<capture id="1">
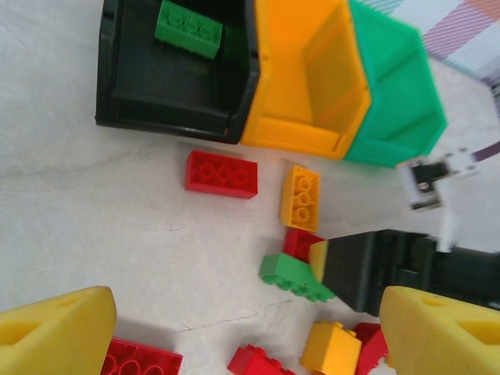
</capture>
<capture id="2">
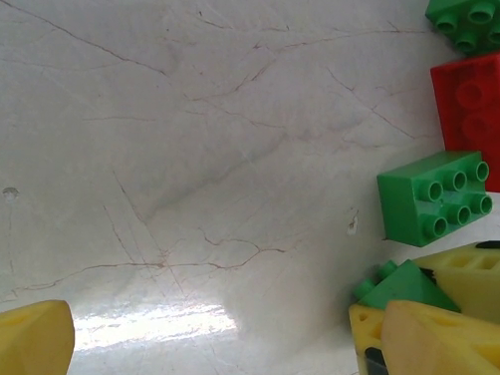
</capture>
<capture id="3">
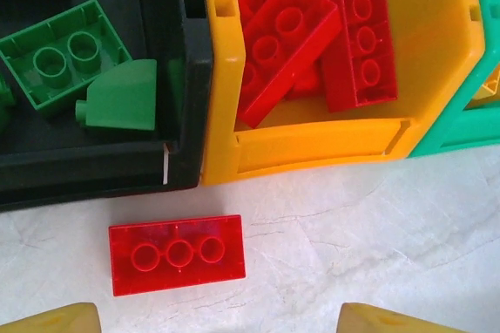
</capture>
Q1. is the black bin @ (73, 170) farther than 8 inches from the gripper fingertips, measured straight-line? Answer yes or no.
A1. no

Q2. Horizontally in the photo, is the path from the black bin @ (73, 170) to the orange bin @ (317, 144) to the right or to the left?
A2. right

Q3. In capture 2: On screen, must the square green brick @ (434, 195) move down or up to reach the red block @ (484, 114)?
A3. up

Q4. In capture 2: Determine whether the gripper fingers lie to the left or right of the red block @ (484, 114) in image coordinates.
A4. left

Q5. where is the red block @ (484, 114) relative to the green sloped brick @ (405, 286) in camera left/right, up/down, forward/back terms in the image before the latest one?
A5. right by 1.6 inches, up by 3.0 inches, forward by 0.3 inches

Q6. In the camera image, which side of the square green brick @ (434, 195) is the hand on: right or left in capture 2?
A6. left

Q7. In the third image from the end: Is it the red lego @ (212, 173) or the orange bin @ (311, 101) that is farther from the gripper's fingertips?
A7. the orange bin

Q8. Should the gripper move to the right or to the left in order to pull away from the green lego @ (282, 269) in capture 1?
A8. left

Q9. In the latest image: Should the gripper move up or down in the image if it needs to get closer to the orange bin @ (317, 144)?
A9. up

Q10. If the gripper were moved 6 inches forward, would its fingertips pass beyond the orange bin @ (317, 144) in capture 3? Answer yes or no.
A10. yes

